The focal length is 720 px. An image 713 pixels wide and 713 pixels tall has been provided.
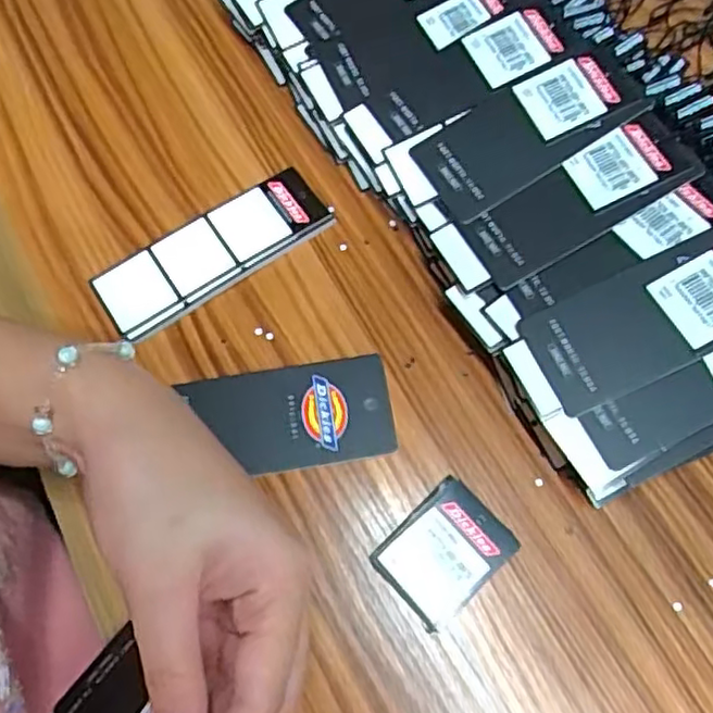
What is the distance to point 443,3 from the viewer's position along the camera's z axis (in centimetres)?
37.7

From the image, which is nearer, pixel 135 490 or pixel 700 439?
pixel 135 490

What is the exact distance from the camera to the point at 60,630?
35.6cm

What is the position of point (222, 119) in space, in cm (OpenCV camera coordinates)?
(-7.5, -13.4, 40.4)

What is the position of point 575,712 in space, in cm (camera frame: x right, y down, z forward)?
(8.6, 14.0, 28.2)

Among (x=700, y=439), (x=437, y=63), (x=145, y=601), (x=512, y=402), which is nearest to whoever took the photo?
(x=145, y=601)

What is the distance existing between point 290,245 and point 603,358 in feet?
0.530

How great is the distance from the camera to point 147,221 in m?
0.381

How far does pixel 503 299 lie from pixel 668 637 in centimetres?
15.5

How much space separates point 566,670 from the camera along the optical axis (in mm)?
288

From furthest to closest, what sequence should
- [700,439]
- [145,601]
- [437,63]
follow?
[437,63] > [700,439] > [145,601]

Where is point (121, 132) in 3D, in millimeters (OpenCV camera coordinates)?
(-133, -127, 405)

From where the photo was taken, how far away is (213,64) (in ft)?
1.364

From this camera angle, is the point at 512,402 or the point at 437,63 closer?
the point at 512,402

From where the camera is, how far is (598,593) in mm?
298

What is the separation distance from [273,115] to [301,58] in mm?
36

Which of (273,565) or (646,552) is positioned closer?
(273,565)

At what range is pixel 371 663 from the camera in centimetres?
29.0

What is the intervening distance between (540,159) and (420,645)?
0.225 metres

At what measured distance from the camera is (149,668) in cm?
21.5

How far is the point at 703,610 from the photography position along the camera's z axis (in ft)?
0.966

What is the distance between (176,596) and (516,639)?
14.7 centimetres

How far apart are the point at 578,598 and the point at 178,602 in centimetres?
16.9
